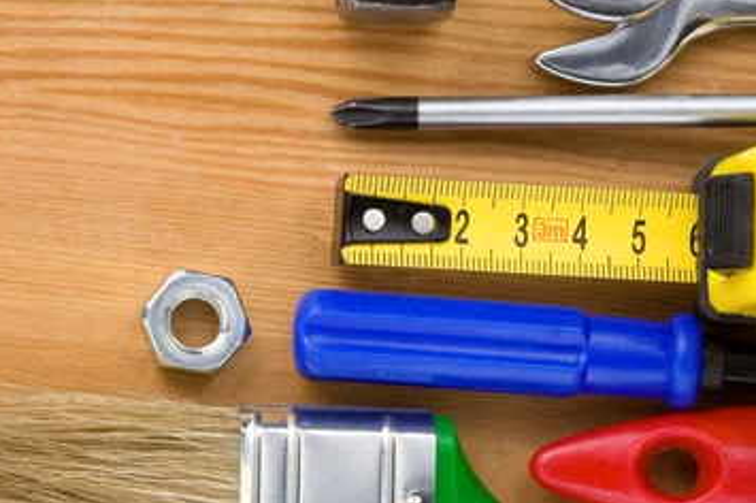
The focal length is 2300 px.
**What is the Euclidean distance between point 329,391 and the blue plastic handle at 495,346 (cm)?**
3.2

**What is the Euclidean distance between the tape measure at 516,231 and the metal nut at 224,322 (cm)?**
5.2

**What is the Euclidean distance between point 11,246 and point 533,67 (cm)?**
9.6

**Estimate the distance between the camera and the tape measure at 516,231. (Unit: cm)**
39.1

**From the camera, how far is the blue plastic handle at 495,346 (cm)?**
38.0

